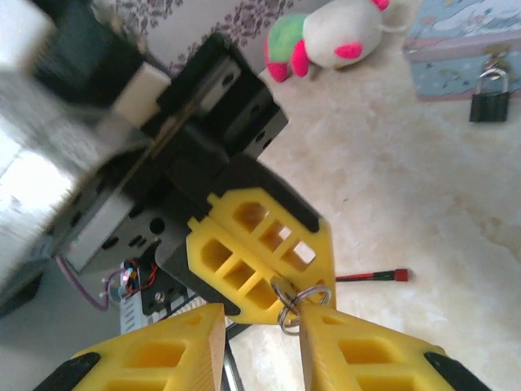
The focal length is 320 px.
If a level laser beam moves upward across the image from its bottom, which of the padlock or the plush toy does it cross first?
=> the padlock
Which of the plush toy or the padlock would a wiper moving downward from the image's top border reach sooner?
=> the plush toy
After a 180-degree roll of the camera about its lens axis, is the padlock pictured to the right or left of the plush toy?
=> left
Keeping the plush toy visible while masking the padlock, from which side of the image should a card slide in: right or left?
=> right
